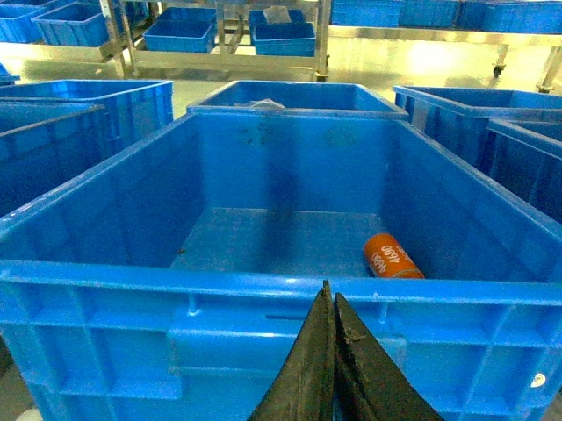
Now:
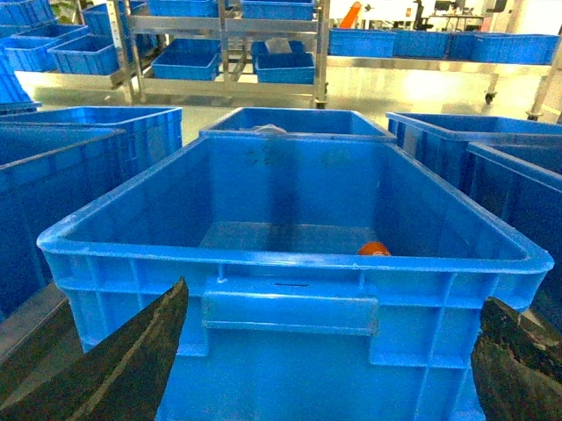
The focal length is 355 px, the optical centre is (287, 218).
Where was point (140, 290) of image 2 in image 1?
[86, 323]
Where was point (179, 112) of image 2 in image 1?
[169, 86]
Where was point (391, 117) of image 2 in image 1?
[398, 91]
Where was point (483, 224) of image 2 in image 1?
[532, 225]
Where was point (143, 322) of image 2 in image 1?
on the gripper
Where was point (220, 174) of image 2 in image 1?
[211, 155]
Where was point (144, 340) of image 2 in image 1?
on the gripper
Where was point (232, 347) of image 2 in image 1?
[213, 389]
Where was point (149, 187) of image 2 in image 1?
[119, 175]
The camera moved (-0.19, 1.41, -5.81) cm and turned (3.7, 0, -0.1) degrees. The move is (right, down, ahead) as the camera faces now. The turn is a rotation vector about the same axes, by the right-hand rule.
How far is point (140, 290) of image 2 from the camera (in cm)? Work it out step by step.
Same point in image 1: (86, 323)
Lens distortion: small
With the camera's turn undone = (86, 323) rotated by (-3.7, 0, 0.1) degrees = (81, 348)
Shift in x = 81 - 140 = -59 px
Pixels from centre = 81 - 287 = -206 px
Depth = (focal length * move right - pixels from centre * move ahead) / shift = (355 * (-0.19) - (-206) * (-5.81)) / (-59) = (-67.45 - 1196.86) / (-59) = -1264.31 / (-59) = 21.4 cm
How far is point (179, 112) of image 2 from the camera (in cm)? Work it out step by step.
Same point in image 1: (169, 86)
Lens distortion: small
With the camera's turn undone = (169, 86) rotated by (-3.7, 0, 0.1) degrees = (172, 111)
Shift in x = 172 - 179 = -7 px, too small to triangulate
Estimated depth ~ 100.4 cm
